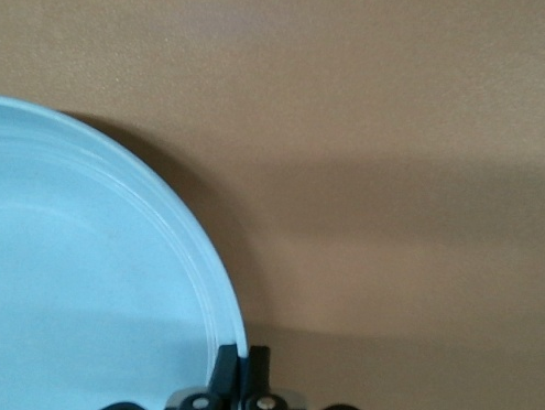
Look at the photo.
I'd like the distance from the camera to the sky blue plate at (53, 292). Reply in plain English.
Close to 16.8 centimeters.
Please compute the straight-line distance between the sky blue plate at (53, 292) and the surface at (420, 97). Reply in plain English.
I'd say 16.0 centimeters.
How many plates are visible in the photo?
One plate
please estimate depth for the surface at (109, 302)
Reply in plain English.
Looks like 16.7 centimeters.
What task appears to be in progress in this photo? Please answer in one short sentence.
The gripper appears to be grasping the rim of a blue plate.
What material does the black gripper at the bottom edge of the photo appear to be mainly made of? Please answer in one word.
Plastic
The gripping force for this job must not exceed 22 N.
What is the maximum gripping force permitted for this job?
22 N
